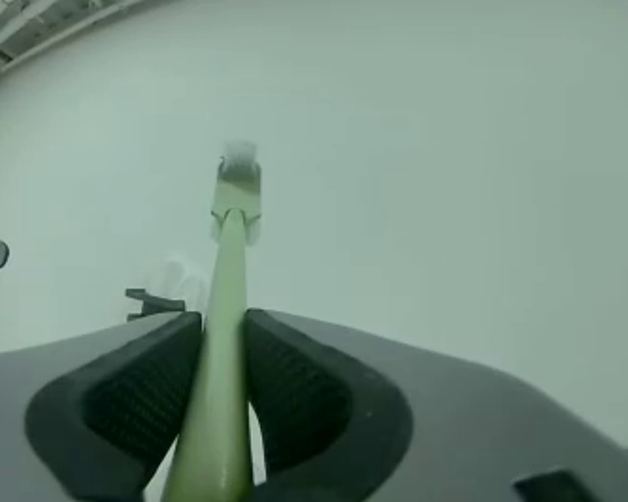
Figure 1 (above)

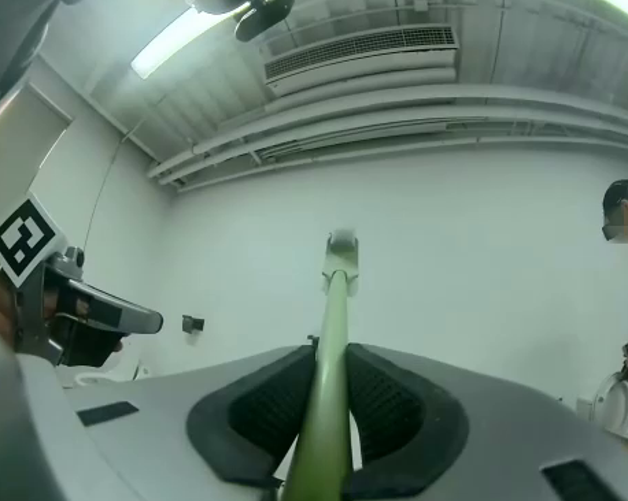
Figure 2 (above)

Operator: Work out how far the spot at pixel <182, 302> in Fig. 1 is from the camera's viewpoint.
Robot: About 694 mm.
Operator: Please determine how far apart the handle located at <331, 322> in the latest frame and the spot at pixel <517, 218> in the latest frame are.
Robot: About 1640 mm.
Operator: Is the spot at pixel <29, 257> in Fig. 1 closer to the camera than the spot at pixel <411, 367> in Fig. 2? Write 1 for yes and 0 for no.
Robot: 0
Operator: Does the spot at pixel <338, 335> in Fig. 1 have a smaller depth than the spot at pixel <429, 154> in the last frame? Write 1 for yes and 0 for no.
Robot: 1
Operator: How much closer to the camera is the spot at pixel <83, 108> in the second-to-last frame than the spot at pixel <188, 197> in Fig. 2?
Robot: 1478 mm.
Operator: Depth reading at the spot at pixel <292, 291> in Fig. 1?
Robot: About 747 mm.
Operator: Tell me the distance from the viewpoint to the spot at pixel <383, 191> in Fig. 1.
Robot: About 748 mm.
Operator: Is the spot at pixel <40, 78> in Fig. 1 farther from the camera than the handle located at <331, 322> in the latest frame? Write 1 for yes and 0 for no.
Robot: 1
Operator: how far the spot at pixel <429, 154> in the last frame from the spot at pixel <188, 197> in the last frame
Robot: About 2720 mm.
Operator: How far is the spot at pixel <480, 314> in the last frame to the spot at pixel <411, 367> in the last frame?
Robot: About 1290 mm.
